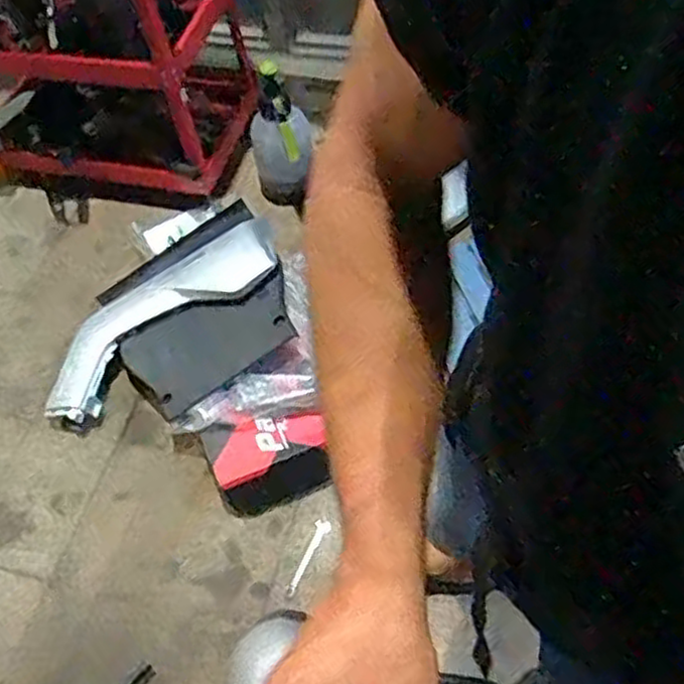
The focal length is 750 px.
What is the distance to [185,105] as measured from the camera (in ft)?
5.814

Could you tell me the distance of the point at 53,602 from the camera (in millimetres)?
1328

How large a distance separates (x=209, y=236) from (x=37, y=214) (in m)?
0.548

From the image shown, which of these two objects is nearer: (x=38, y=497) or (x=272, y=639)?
(x=272, y=639)

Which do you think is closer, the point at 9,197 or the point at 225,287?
the point at 225,287

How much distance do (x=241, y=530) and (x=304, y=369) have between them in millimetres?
317

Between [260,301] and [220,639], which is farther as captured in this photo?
[260,301]

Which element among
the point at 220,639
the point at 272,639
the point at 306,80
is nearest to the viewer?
the point at 272,639

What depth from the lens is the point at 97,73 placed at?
1565 mm

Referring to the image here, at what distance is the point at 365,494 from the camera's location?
1.154ft

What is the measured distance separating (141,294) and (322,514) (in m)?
0.576

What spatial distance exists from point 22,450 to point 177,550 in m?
0.389

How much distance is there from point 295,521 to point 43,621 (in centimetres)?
46.6

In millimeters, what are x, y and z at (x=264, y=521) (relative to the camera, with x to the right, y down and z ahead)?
(-142, 329, 1381)

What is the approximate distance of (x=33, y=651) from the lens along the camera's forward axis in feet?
4.193

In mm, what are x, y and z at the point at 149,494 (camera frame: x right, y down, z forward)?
(-368, 291, 1440)

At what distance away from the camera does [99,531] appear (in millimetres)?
1401

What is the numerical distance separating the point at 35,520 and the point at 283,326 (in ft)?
1.919

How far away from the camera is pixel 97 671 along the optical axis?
124.4 cm

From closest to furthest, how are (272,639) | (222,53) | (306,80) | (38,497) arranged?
(272,639) < (38,497) < (306,80) < (222,53)

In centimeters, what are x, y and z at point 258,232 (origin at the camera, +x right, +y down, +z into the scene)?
(-16.9, -22.2, 152.9)

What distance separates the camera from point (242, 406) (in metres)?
1.380

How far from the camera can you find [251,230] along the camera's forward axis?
1531 millimetres
